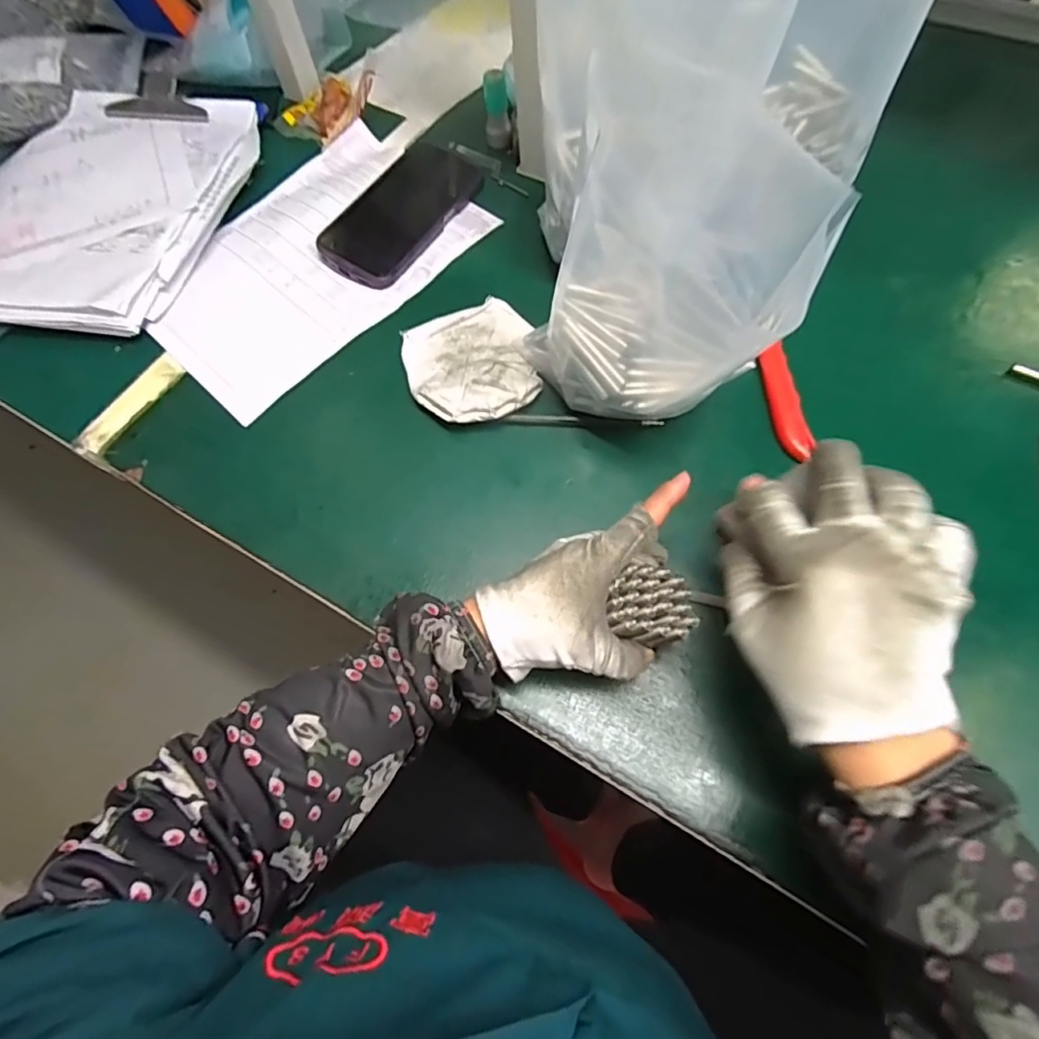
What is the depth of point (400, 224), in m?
0.501
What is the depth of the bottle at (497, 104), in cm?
53.7
